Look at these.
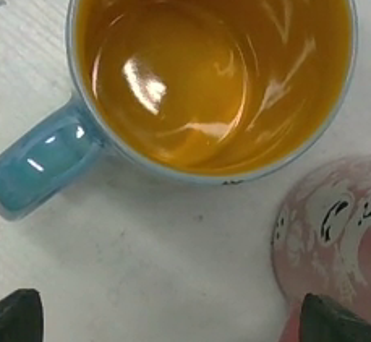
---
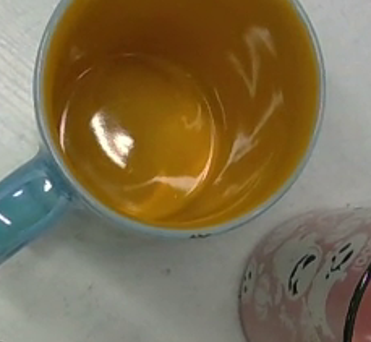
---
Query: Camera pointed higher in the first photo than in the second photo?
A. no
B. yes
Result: A
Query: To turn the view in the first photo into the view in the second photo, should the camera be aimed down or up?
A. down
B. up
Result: B
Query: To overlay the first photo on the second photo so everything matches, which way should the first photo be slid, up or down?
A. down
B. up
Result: A
